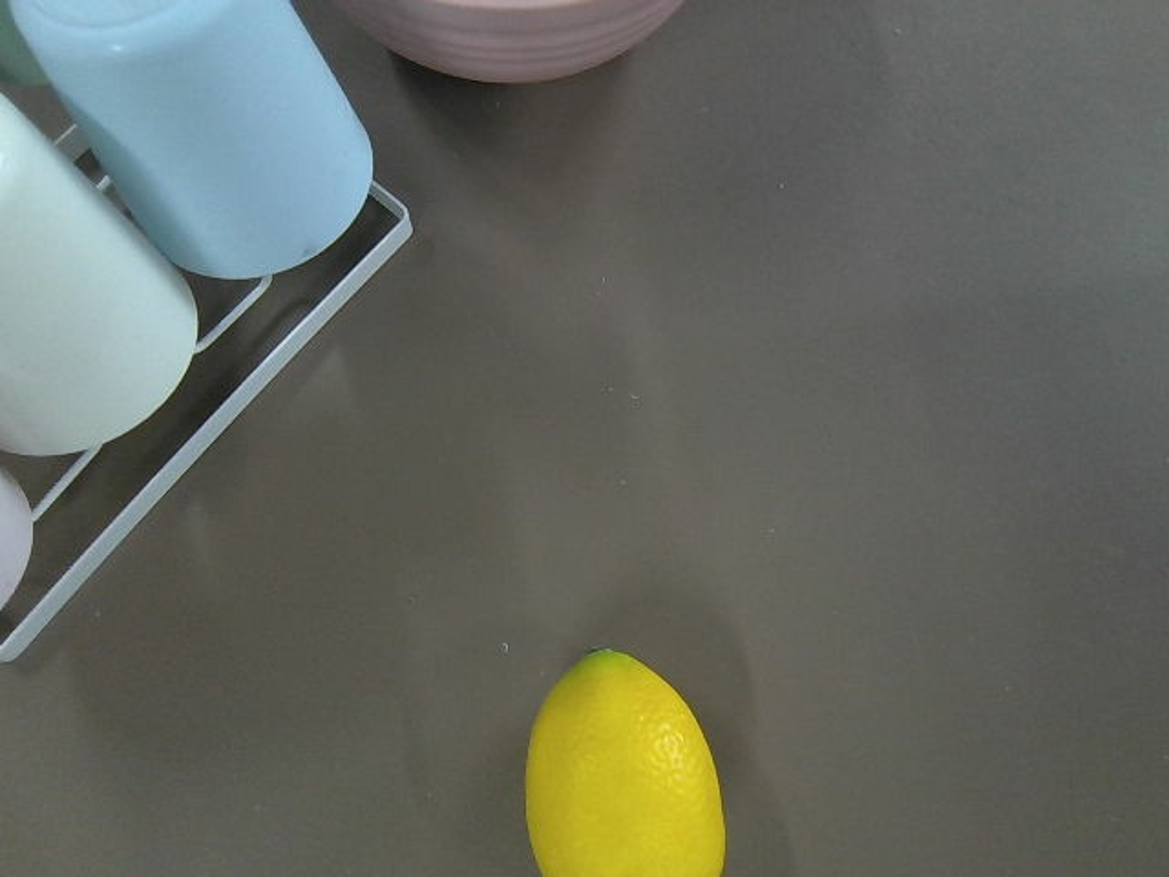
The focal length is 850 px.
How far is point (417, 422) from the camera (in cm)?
34.2
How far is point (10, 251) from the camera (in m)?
0.194
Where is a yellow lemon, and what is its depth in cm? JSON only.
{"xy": [623, 781], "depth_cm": 26.4}
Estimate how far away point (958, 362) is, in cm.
36.4
